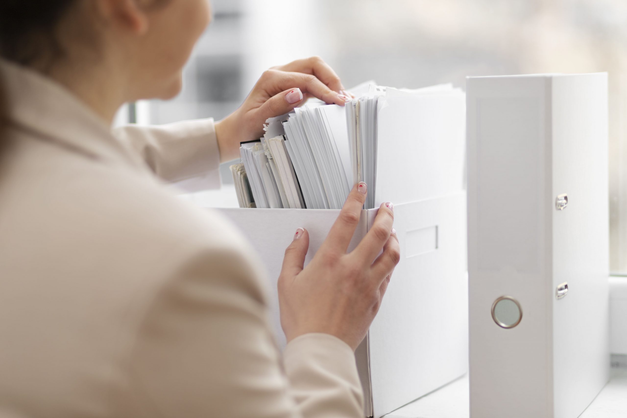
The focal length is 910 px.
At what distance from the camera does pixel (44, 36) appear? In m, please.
0.596 m

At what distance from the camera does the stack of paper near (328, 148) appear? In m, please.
0.863 m

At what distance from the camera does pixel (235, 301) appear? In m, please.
0.580 m

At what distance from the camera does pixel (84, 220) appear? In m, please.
0.566 m

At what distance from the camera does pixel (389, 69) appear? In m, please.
1.219 m

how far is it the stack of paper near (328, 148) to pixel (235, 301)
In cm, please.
31.2 cm

